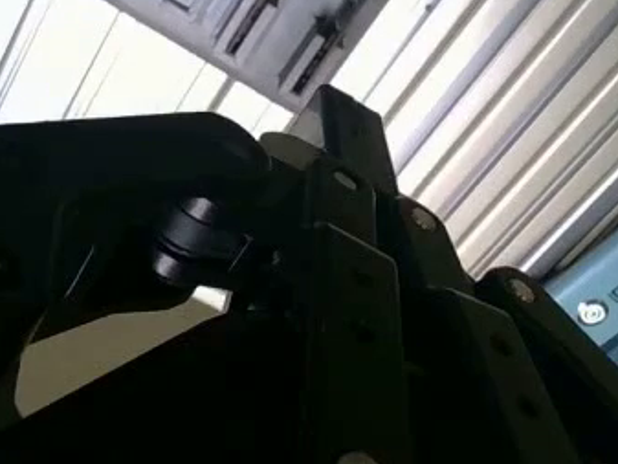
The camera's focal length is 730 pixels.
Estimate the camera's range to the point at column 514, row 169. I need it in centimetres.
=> 38.9 cm
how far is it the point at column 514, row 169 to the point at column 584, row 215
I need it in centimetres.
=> 5.2 cm
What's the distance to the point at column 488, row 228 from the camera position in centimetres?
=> 41.0 cm
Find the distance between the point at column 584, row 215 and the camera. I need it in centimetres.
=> 40.4 cm
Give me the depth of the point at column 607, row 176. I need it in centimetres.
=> 39.2 cm
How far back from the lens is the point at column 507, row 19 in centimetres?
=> 34.4 cm
